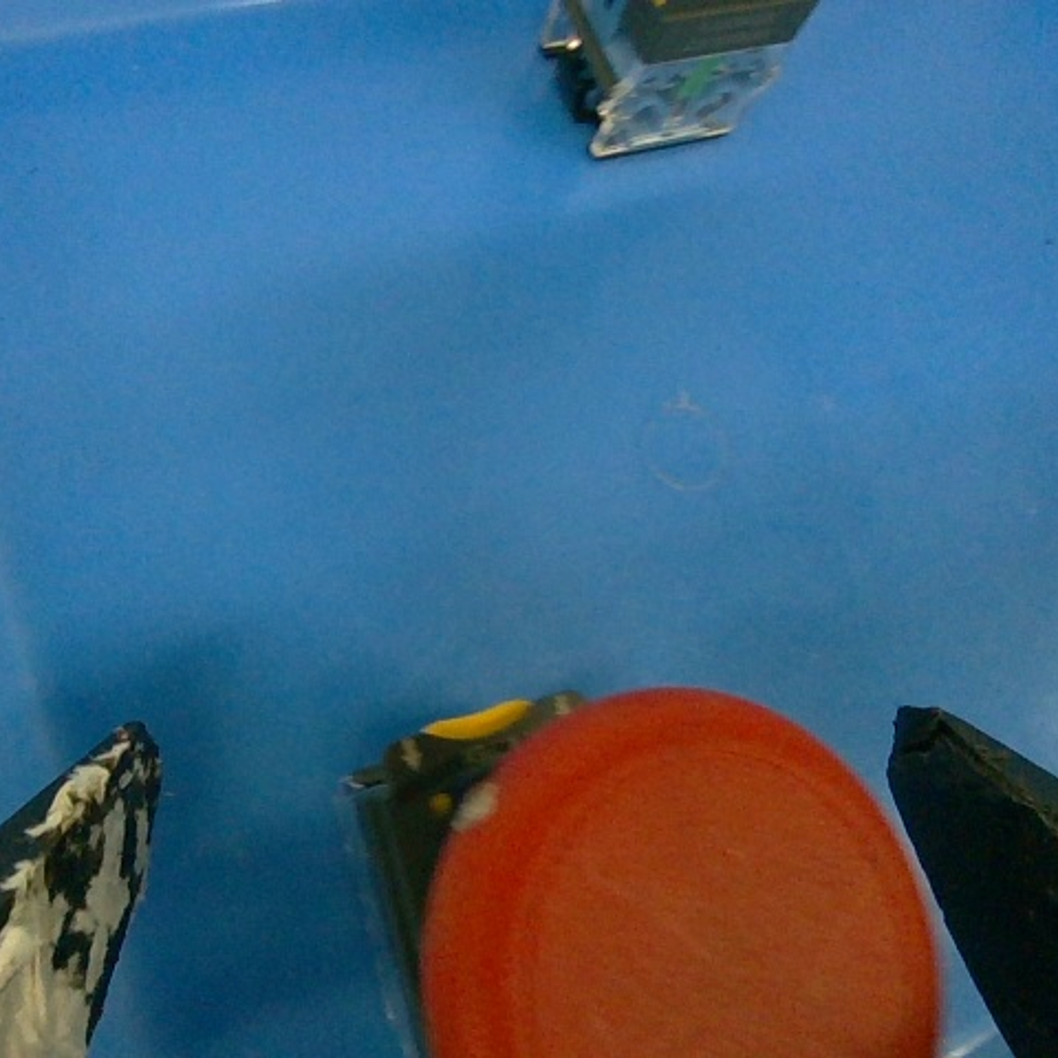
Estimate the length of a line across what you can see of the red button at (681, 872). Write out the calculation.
Actual size ≈ 3.6 cm
Endpoints: (437, 872), (915, 872)
Apparent size = 915 − 437 = 478 px
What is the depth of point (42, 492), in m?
0.131
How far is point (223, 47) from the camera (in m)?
0.161
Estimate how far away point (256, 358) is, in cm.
14.4
